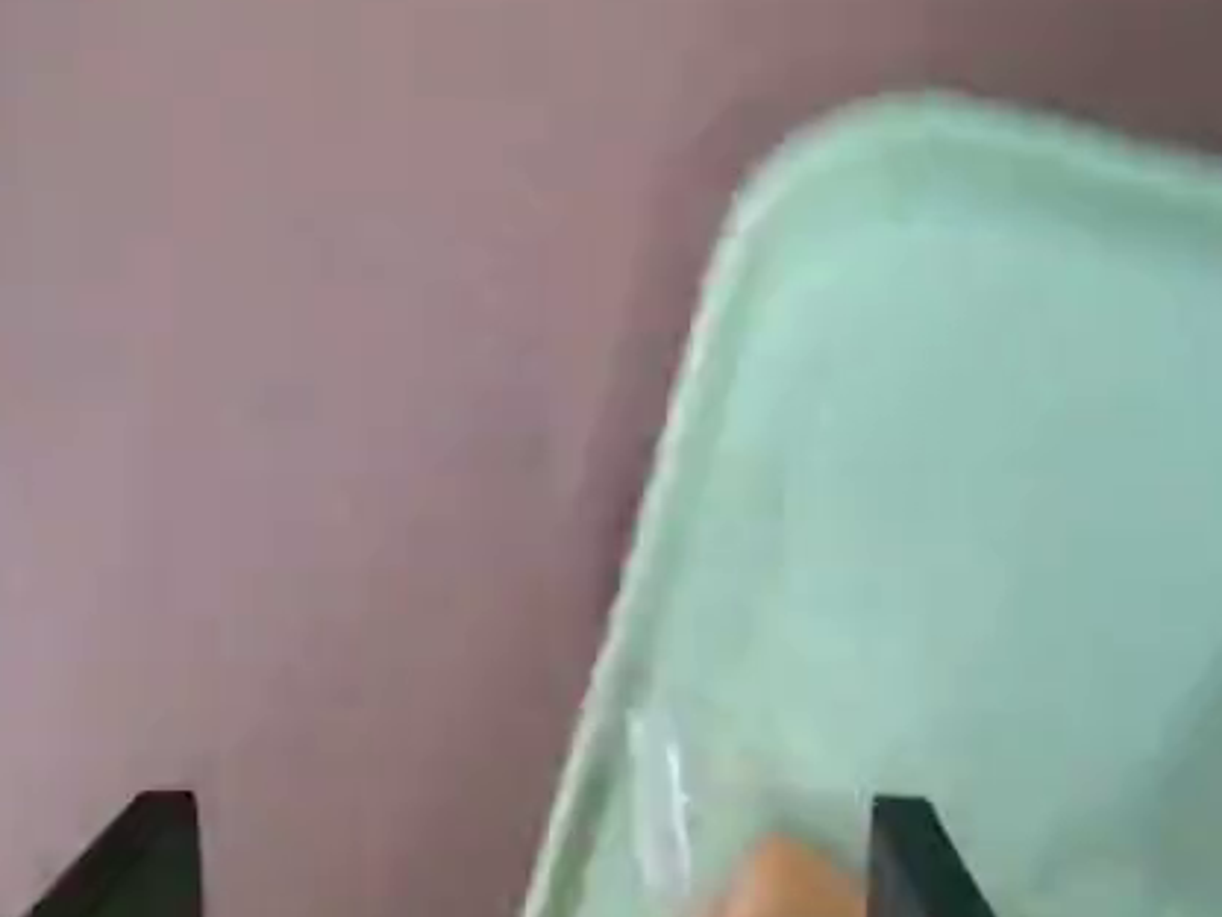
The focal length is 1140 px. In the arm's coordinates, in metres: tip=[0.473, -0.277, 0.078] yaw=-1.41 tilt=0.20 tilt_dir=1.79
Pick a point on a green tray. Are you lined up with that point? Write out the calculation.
Green tray: at (1088, 506)
Spot straight below the gripper: (642, 641)
Offset right in the image ≈ 0.083 m
Offset up in the image ≈ 0.030 m
Image right, in the arm's axes = (cos(yaw), sin(yaw)) = (cos(-1.41), sin(-1.41)) = (0.160, -0.987)
Image up, in the arm's axes = (-sin(yaw), cos(yaw)) = (0.987, 0.160)
Move = offset right × image right + offset up × image up = 0.083 × (0.160, -0.987) + 0.030 × (0.987, 0.160) = (0.043, -0.077) m
New position = tip + move = (0.473, -0.277) + (0.043, -0.077) = (0.516, -0.354) m
Length of the move = √(0.043² + (-0.077)²) = 0.088 m
Lined up (within 0.02 m)? 0.088 ≥ 0.02, so no
